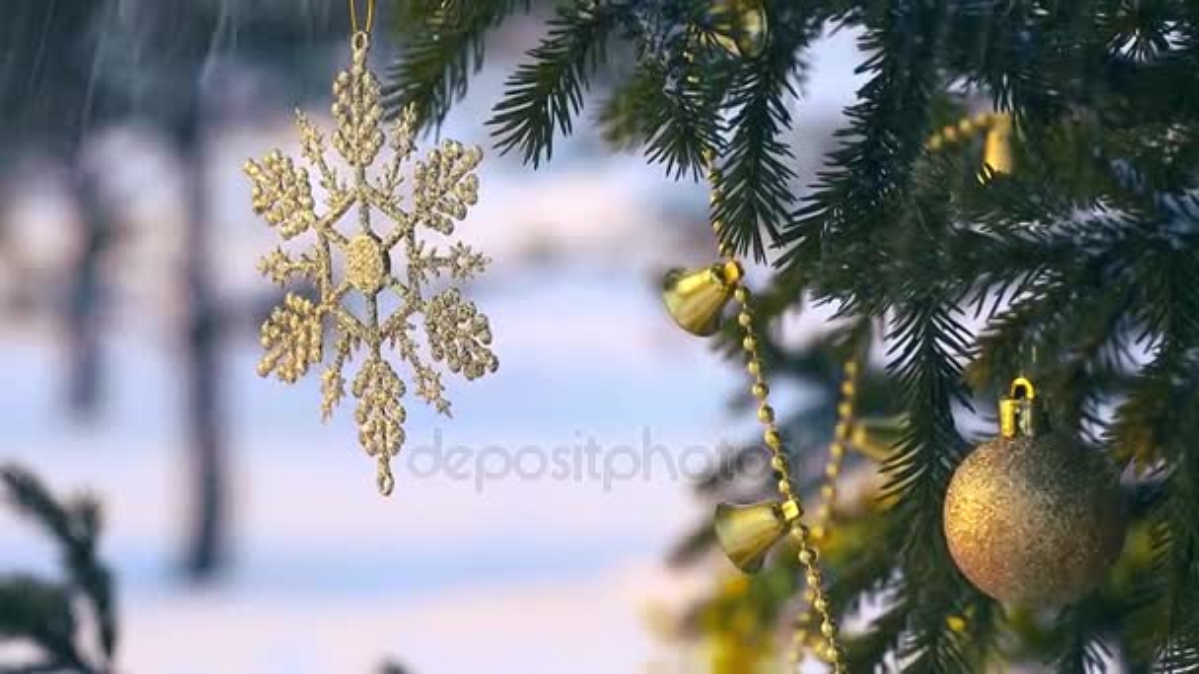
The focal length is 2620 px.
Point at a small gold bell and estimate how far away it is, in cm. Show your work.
Position in the image: (754, 531)
Endpoints: (720, 546), (797, 507)
Size in pixels = √((797 - 720)² + (546 - 507)²) = 86 px
Actual size ≈ 2.3 cm
Depth = focal length · actual size / size in pixels = 2620 · 2.3 / 86 = 70.1 cm
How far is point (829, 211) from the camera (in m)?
0.65
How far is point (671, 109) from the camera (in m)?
0.65
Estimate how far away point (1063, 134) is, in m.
0.66
